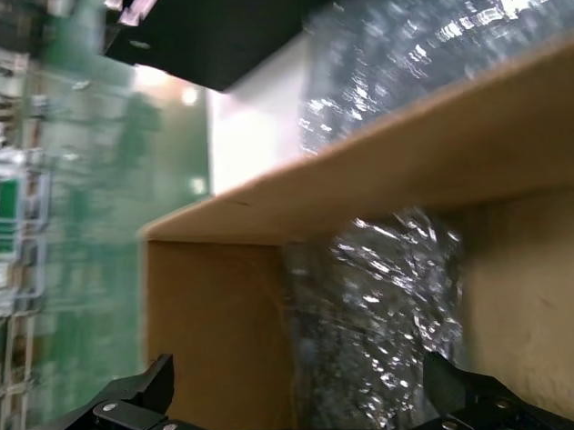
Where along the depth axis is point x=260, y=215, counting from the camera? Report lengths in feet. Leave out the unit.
0.7
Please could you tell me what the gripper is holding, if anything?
The gripper doesn't appear to be holding anything.
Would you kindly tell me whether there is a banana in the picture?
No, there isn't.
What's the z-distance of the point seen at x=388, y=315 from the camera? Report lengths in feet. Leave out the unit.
0.9
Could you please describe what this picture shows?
A robot gripper's dark fingers are in front of an open brown cardboard box containing something wrapped in shiny, crinkled plastic, with more shiny plastic beyond the box and a blurry green surface to the left.
